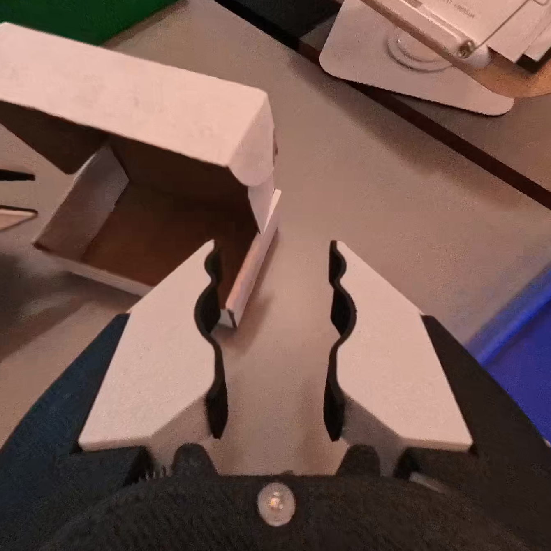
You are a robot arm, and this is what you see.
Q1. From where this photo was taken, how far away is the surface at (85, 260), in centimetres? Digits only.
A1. 28.8

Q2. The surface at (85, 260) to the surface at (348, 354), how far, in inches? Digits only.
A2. 11.0

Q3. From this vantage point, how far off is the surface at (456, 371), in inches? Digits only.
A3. 3.0

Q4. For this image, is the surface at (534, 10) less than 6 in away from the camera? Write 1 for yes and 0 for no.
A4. 0

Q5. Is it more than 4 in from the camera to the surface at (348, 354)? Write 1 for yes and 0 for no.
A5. 0

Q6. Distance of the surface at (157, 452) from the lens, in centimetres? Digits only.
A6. 6.4

